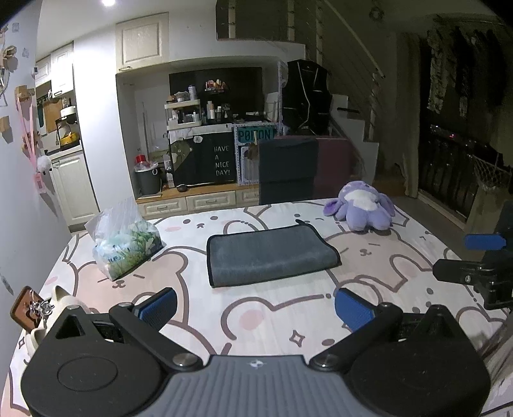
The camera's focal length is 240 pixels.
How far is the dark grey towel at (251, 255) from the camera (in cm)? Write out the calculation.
Physical size ≈ 30.1 cm
Endpoints: (207, 263), (326, 243)
Size in the image = sqrt((326 - 207)^2 + (263 - 243)^2) = 121 px
Depth = focal length * physical size / size in the image = 240 * 30.1 / 121 = 59.7 cm
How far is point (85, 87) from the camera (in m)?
1.42
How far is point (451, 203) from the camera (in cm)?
220.5
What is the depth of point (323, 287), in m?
0.49
